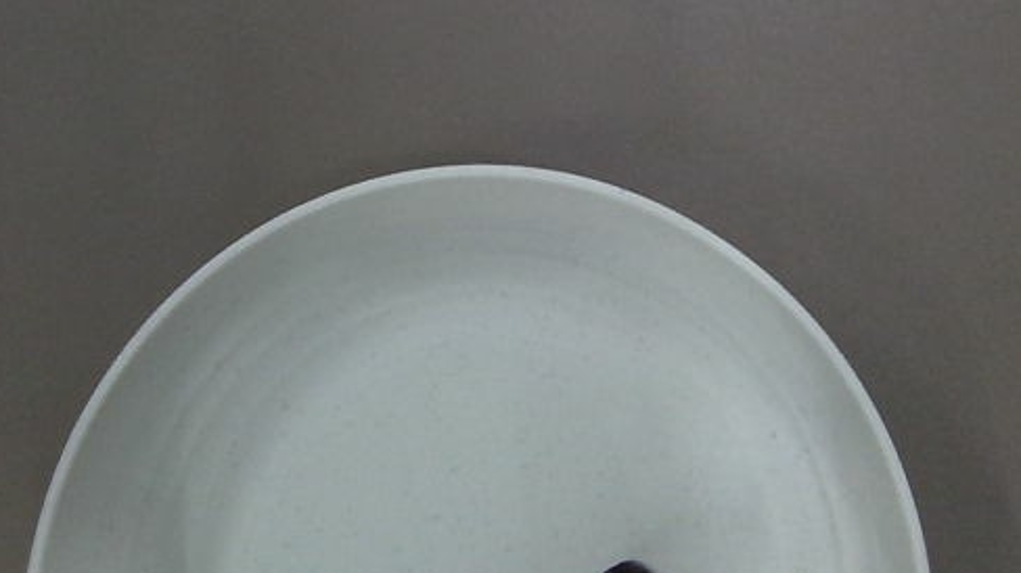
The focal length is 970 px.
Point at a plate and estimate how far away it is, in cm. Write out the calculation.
Location: (455, 392)
Opposite edges: (76, 425), (881, 425)
Span in pixels = 881 - 76 = 805 px
True span: about 18.3 cm
Depth = focal length * true span / span in pixels = 970 * 18.3 / 805 = 22.1 cm
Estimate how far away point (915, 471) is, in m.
0.244
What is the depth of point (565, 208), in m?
0.237
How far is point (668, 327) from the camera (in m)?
0.244
